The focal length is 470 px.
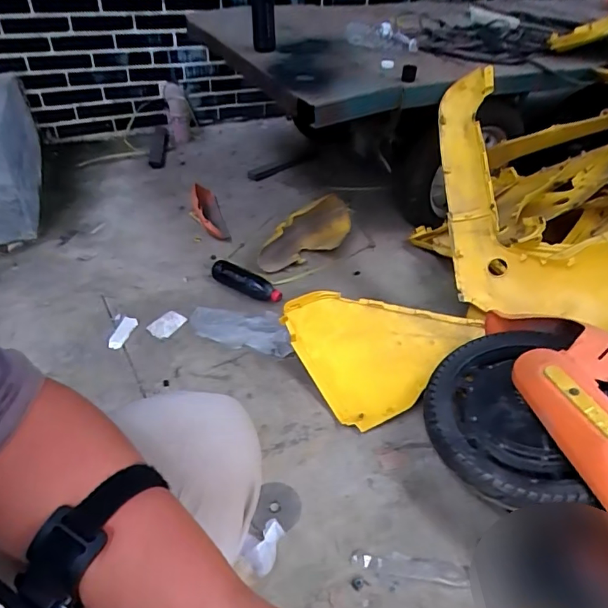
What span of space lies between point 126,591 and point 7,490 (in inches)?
5.05

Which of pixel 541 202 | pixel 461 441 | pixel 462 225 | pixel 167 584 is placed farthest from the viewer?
pixel 541 202

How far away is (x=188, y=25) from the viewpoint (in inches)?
53.67

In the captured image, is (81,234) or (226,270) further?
(81,234)

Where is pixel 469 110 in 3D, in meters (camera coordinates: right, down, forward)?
(0.438, -0.512, 1.245)

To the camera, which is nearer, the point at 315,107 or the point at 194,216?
the point at 315,107

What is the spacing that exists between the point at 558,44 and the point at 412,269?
899 mm

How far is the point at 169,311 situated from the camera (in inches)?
48.20

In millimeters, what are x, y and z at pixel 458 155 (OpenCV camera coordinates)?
(374, -358, 1136)

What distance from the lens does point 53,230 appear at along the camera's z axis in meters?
1.432

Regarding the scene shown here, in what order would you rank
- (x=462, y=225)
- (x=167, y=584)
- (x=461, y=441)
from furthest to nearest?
(x=462, y=225), (x=461, y=441), (x=167, y=584)

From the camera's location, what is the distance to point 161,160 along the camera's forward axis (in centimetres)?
177.7

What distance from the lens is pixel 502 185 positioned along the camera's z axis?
158.7 cm

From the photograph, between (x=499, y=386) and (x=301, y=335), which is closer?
(x=499, y=386)

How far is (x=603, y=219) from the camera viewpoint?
130.3cm

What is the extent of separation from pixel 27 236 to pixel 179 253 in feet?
1.471

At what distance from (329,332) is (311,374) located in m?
0.110

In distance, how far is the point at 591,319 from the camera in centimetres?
100.7

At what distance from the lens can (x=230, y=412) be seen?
42.7 cm

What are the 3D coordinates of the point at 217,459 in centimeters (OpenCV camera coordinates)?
(-7.3, 13.1, 39.5)

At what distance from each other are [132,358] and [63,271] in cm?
42.6

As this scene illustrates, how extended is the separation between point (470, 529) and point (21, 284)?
128.8 cm

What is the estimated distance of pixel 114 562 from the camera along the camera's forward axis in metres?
0.258
